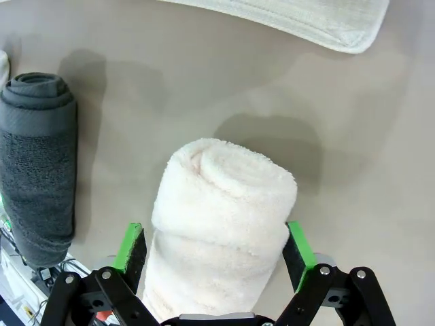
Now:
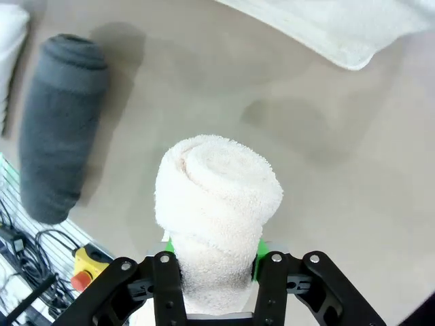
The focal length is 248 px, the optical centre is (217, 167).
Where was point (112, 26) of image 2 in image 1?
[74, 54]
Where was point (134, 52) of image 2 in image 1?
[97, 79]
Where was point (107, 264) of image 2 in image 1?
hidden
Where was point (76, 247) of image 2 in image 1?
hidden
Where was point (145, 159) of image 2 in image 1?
[126, 195]
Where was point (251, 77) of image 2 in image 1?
[225, 86]
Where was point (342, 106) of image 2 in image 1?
[349, 105]
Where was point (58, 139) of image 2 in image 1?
[31, 185]
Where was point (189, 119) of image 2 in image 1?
[162, 147]
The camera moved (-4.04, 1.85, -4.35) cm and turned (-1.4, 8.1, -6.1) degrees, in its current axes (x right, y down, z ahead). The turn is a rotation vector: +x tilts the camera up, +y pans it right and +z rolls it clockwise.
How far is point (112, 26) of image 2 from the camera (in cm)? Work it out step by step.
In image 1: (74, 54)
Lens distortion: too large to triangulate
Depth ≈ 21.1 cm
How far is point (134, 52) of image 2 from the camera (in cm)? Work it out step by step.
In image 1: (97, 79)
Lens distortion: too large to triangulate
Depth ≈ 21.5 cm
